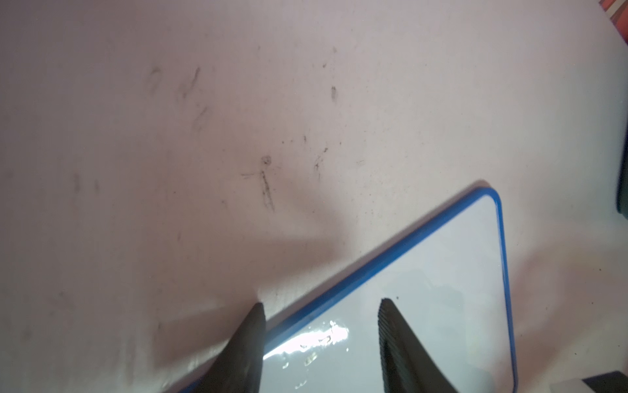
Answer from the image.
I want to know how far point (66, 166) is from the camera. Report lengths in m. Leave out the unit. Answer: 0.066
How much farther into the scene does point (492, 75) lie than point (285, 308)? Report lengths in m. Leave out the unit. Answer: 0.047
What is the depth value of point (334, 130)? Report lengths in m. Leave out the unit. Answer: 0.102
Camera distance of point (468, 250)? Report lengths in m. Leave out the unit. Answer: 0.161
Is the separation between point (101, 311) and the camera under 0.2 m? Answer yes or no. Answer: Yes
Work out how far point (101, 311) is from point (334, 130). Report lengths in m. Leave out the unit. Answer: 0.108
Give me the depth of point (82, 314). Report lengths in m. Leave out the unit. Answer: 0.072
